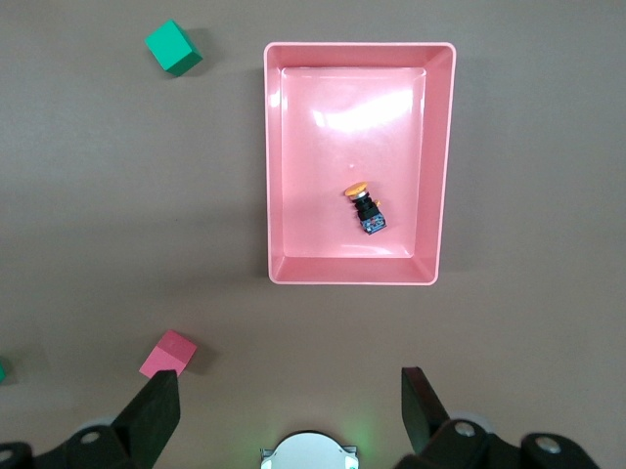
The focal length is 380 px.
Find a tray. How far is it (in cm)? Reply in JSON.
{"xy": [353, 277], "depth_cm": 55.9}
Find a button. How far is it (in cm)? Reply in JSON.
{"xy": [365, 206], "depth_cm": 58.8}
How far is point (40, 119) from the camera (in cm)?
59.2
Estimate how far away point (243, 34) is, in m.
0.556
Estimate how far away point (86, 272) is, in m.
0.654
